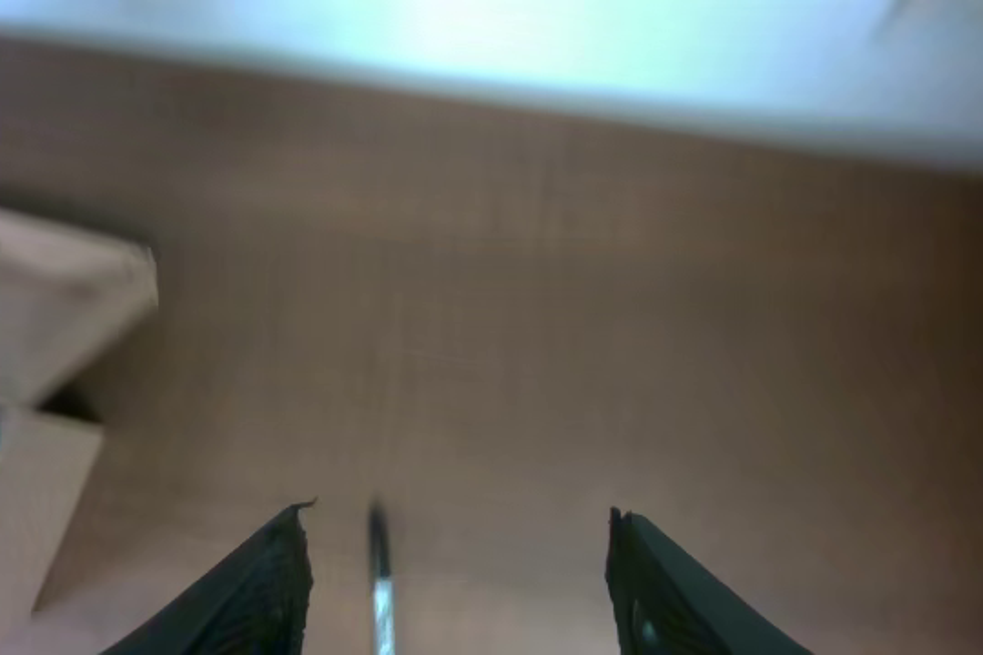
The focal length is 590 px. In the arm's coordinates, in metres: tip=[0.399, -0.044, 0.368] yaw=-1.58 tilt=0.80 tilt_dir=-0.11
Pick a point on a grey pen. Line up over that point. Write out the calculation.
Grey pen: pixel (381, 555)
Going straight down, the gripper lands at: (410, 547)
Gap right in the picture ≈ -0.021 m
Gap up in the picture ≈ -0.007 m
Picture right, in the arm's axes = (cos(yaw), sin(yaw)) = (cos(-1.58), sin(-1.58)) = (-0.009, -1.000)
Picture up, in the arm's axes = (-sin(yaw), cos(yaw)) = (1.000, -0.009)
Move = gap right * picture right + gap up * picture up = -0.021 * (-0.009, -1.000) + (-0.007) * (1.000, -0.009) = (-0.007, 0.021) m
New position = tip + move = (0.399, -0.044) + (-0.007, 0.021) = (0.392, -0.023) m
Distance to move = sqrt((-0.007)^2 + 0.021^2) = 0.022 m
Already lined up (within 0.02 m)? 0.022 >= 0.02, so no
